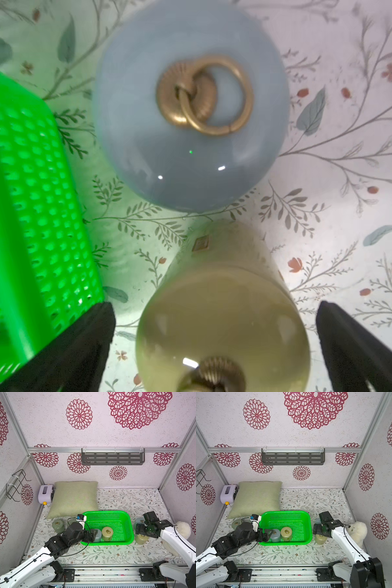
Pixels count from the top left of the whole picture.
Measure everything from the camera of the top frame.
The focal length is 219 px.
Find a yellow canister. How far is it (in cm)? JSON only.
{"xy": [223, 326], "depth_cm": 8.7}
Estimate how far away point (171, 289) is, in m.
0.094
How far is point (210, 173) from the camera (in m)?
0.083
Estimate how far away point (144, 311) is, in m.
0.096
